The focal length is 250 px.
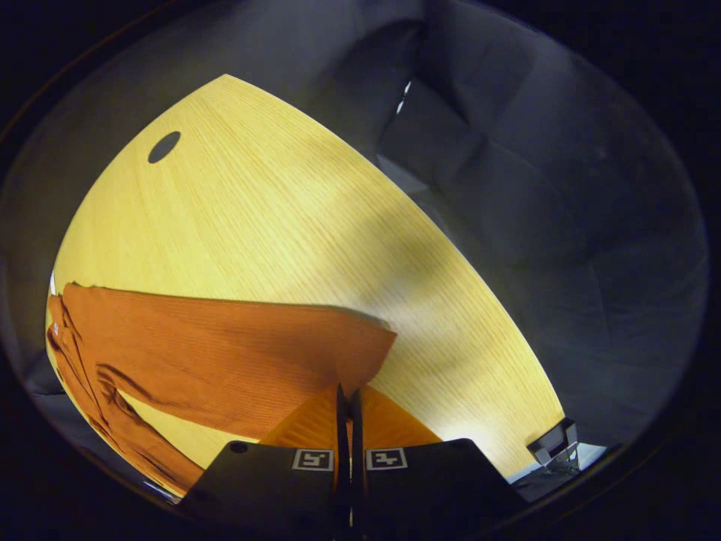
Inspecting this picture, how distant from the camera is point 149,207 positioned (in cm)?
17.6

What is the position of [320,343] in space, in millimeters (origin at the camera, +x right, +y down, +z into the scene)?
(-25, 51, 142)

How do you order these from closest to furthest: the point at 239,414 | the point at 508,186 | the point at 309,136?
1. the point at 239,414
2. the point at 309,136
3. the point at 508,186

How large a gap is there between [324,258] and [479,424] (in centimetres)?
17.8

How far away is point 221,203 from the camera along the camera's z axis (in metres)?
0.167

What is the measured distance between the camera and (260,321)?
0.146 metres

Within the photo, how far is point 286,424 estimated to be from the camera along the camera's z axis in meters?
0.083

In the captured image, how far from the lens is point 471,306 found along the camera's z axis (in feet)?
0.457

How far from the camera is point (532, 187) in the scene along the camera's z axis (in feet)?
1.069

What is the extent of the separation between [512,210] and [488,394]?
0.385m

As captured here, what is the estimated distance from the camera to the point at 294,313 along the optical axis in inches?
5.74

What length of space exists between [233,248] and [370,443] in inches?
6.41

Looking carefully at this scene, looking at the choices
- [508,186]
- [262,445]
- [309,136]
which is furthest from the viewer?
[508,186]

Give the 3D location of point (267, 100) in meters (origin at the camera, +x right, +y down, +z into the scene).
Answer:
(-0.096, -0.210, 0.185)

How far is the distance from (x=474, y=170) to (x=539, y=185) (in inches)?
6.21

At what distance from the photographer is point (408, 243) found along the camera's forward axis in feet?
0.484

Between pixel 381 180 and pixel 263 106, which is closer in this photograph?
pixel 381 180

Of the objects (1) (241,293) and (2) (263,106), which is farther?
(2) (263,106)

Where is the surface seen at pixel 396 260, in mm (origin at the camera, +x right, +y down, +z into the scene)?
(22, -7, 147)

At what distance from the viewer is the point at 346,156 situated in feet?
0.525

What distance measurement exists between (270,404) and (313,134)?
0.236 meters

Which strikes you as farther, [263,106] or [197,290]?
[263,106]

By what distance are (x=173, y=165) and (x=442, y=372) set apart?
1.086 ft
